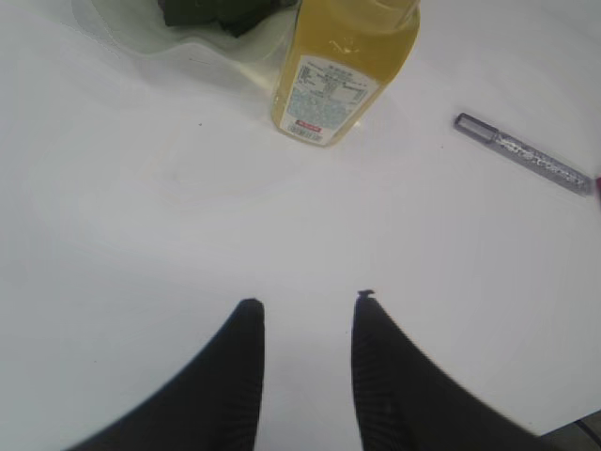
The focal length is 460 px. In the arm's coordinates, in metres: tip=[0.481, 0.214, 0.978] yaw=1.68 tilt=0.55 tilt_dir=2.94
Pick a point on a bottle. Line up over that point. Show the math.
Bottle: at (351, 46)
Spot straight below the gripper: (249, 300)
Error right in the image ≈ 0.037 m
Error up in the image ≈ 0.124 m
Image right, in the arm's axes = (cos(yaw), sin(yaw)) = (cos(1.68), sin(1.68)) = (-0.109, 0.994)
Image up, in the arm's axes = (-sin(yaw), cos(yaw)) = (-0.994, -0.109)
Move = error right · image right + error up · image up = 0.037 · (-0.109, 0.994) + 0.124 · (-0.994, -0.109) = (-0.127, 0.023) m
Goal = tip + move = (0.481, 0.214) + (-0.127, 0.023) = (0.354, 0.237) m
Length of the move = √((-0.127)² + 0.023²) = 0.129 m
Lined up to begin with (within 0.02 m)? 0.129 ≥ 0.02, so no
